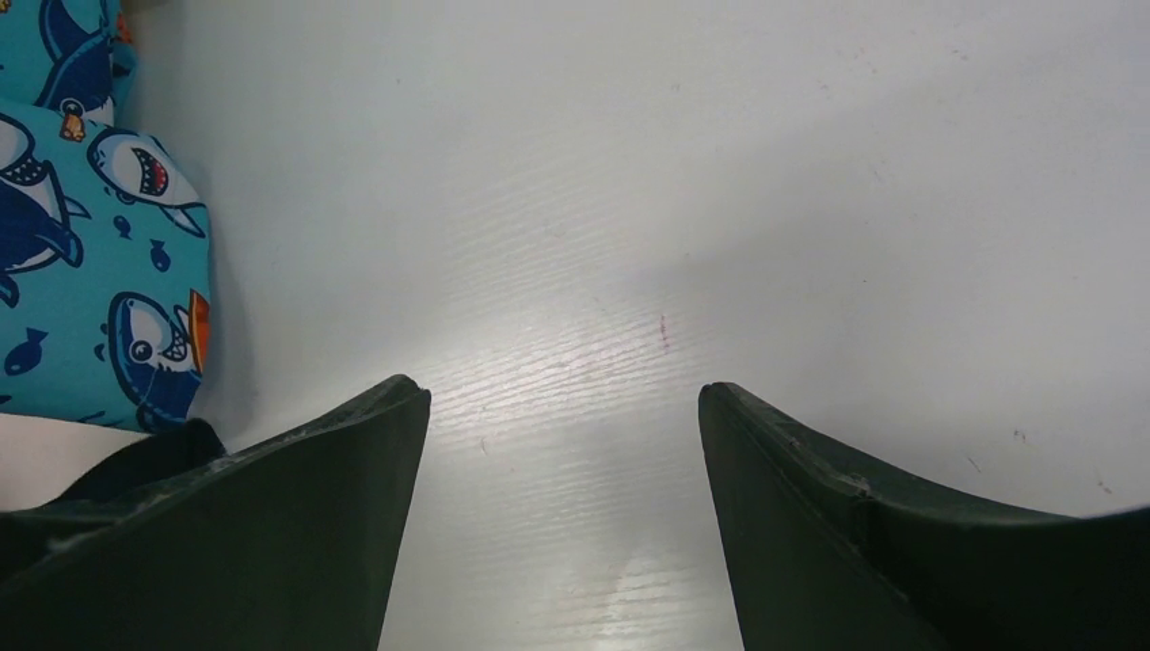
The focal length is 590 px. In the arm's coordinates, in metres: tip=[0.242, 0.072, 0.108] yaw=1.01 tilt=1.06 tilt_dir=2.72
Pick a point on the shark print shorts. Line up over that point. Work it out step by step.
Shark print shorts: pixel (106, 297)
Spot straight below the gripper: (625, 406)
Offset right in the image ≈ -0.202 m
Offset up in the image ≈ 0.041 m
Image right, in the arm's axes = (cos(yaw), sin(yaw)) = (cos(1.01), sin(1.01)) = (0.532, 0.847)
Image up, in the arm's axes = (-sin(yaw), cos(yaw)) = (-0.847, 0.532)
Move = offset right × image right + offset up × image up = -0.202 × (0.532, 0.847) + 0.041 × (-0.847, 0.532) = (-0.142, -0.149) m
New position = tip + move = (0.242, 0.072) + (-0.142, -0.149) = (0.100, -0.077) m
Length of the move = √((-0.142)² + (-0.149)²) = 0.206 m
Lined up already (within 0.02 m)? 0.206 ≥ 0.02, so no
